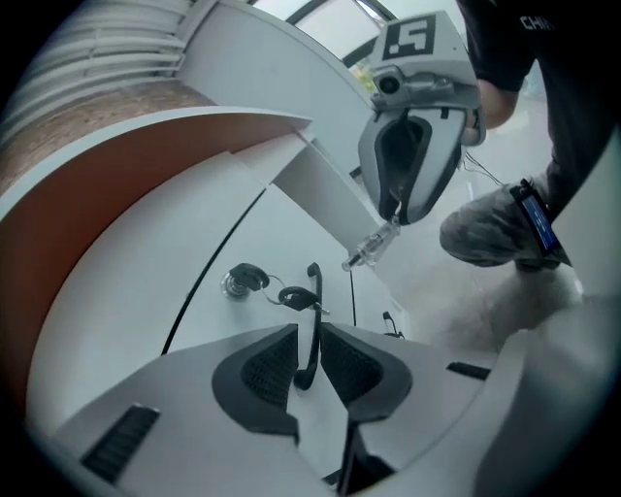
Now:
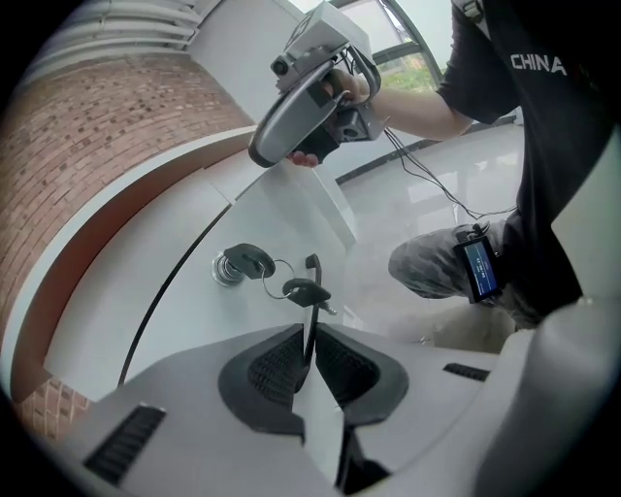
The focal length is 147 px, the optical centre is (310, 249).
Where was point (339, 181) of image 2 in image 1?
[353, 174]
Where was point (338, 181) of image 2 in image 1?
[352, 174]
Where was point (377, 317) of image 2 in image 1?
[427, 305]
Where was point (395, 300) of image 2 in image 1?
[442, 283]
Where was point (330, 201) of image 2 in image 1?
[353, 190]
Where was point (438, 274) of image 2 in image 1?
[498, 236]
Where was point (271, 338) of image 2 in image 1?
on the gripper
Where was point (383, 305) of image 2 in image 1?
[431, 290]
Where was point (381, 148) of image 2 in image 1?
hidden
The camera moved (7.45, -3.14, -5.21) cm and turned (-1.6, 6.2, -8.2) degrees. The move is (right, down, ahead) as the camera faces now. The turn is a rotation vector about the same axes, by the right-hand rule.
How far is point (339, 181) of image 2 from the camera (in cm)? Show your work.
Match in image 1: (353, 174)
Lens distortion: too large to triangulate
Depth ≈ 172.9 cm
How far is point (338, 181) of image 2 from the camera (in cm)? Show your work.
Match in image 1: (352, 174)
Lens distortion: too large to triangulate
Depth ≈ 173.1 cm
